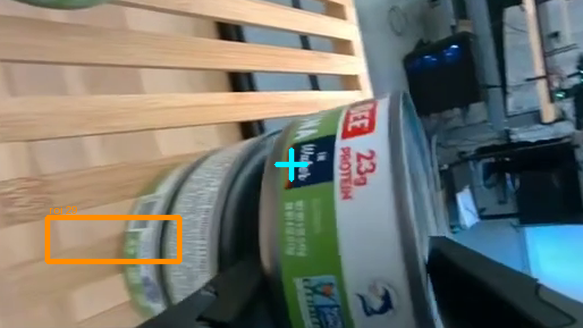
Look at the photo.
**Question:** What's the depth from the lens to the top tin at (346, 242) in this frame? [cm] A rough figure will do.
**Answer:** About 9 centimeters

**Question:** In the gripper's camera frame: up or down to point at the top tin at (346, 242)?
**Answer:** Up

